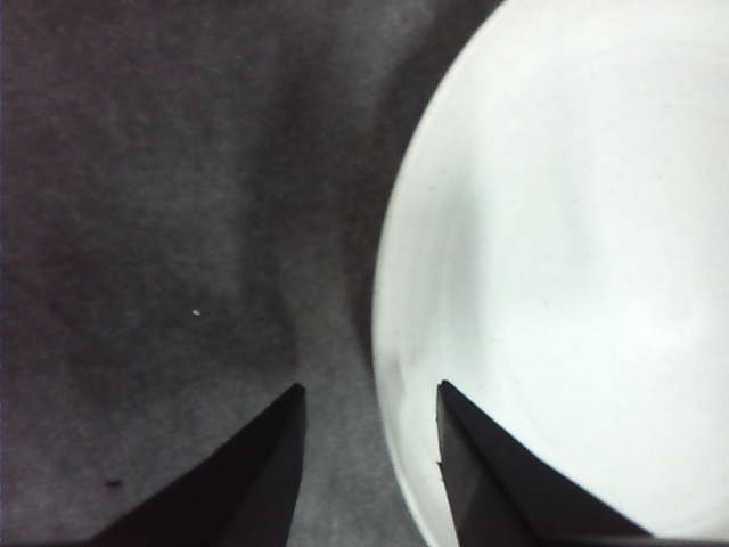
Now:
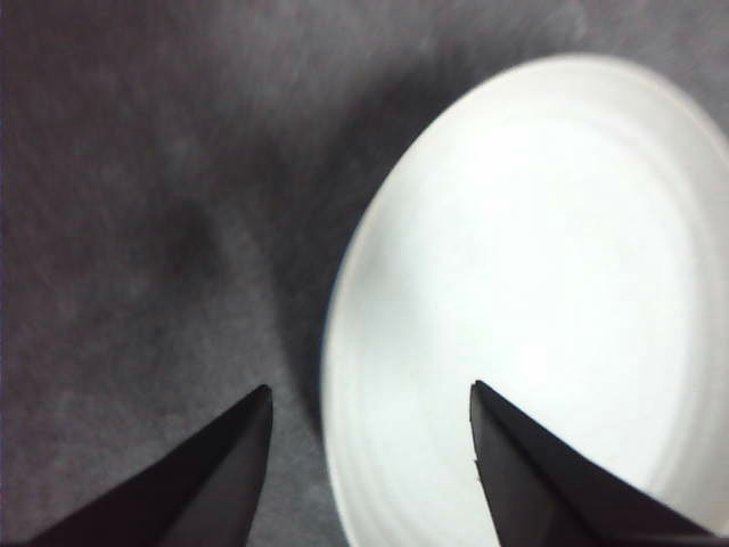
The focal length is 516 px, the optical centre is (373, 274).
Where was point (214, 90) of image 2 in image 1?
out of view
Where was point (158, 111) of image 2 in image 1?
out of view
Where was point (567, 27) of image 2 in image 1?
out of view
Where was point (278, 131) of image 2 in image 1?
out of view
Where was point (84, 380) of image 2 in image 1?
out of view
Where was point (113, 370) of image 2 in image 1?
out of view
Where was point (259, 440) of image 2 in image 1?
on the gripper
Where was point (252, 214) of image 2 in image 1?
out of view
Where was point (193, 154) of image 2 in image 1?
out of view
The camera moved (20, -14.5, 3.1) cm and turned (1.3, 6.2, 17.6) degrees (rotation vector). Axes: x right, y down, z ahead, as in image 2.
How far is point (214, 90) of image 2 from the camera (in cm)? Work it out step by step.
In image 1: out of view, so can't triangulate
Estimated depth ≈ 16.8 cm
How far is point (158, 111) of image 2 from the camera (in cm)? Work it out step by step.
In image 1: out of view, so can't triangulate
Estimated depth ≈ 16.3 cm
